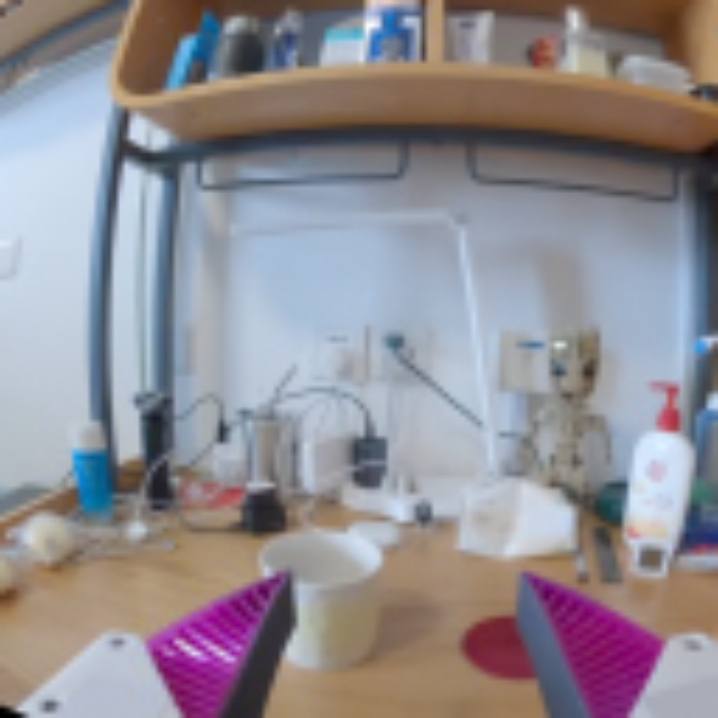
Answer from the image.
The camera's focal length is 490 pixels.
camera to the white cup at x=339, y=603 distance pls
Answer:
about 29.3 centimetres
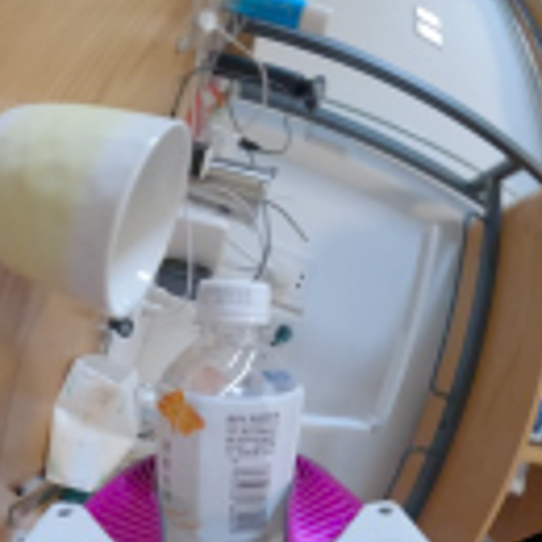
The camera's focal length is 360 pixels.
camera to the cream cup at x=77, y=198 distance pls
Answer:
about 10.4 centimetres
